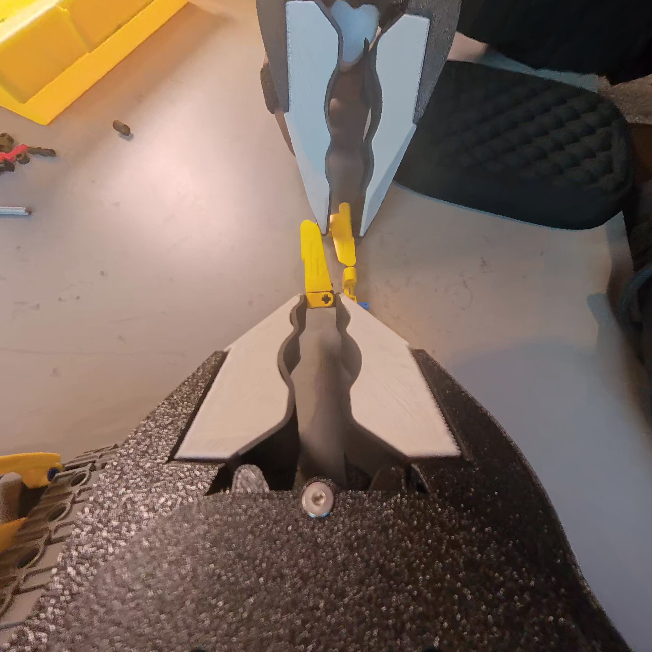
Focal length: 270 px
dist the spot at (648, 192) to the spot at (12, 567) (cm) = 37.9
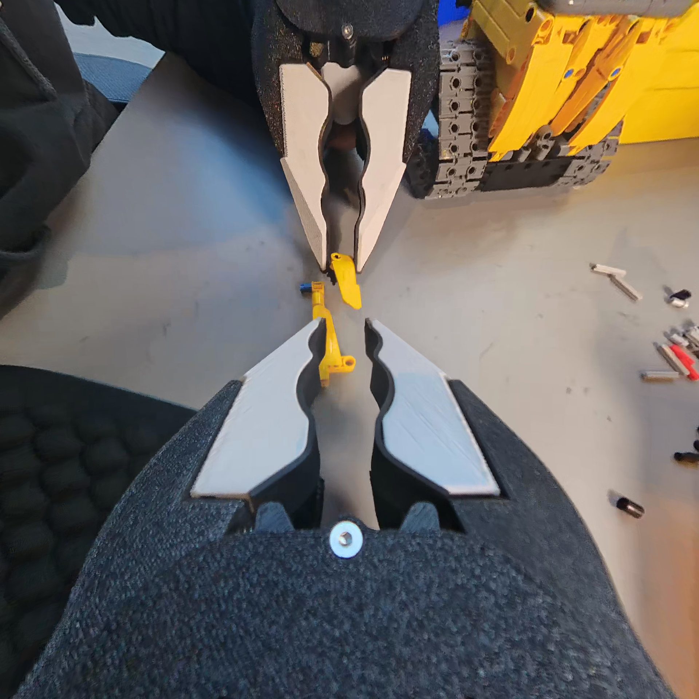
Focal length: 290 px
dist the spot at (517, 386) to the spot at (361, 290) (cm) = 11.8
